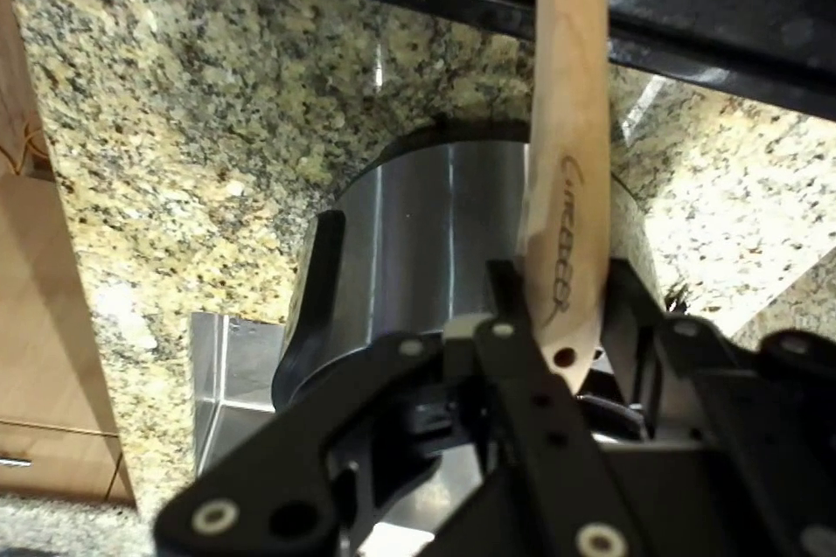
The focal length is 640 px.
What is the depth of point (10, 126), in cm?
153.6
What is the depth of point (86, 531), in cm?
116.8
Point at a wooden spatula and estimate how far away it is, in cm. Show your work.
Position in the image: (566, 214)
Opposite edges: (529, 158), (608, 159)
Size in the image = √((608 − 529)² + (159 − 158)²) = 79 px
Physical size ≈ 2.0 cm
Depth = focal length × physical size / size in the image = 640 × 2.0 / 79 = 16.2 cm
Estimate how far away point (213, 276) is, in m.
0.570
